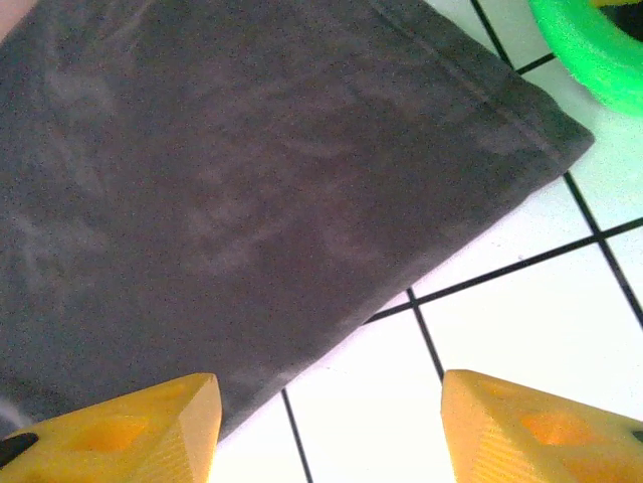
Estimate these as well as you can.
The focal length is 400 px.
(1) Is it the case that point 576,406 lies farther from the camera than point 475,97?
Solution: No
(2) I need to know which is nearer the camera, point 269,322 or point 502,295.
Solution: Point 502,295
(3) Give an estimate of the distance between point 453,161 and point 439,152.
Solution: Roughly 0.010 m
(4) Please report the distance between the lens and point 439,152.
Solution: Roughly 0.234 m
(5) Where along the depth axis is point 453,161, counting from the camera?
Solution: Roughly 0.230 m
(6) How far back from the lens is point 387,105?
Solution: Roughly 0.250 m
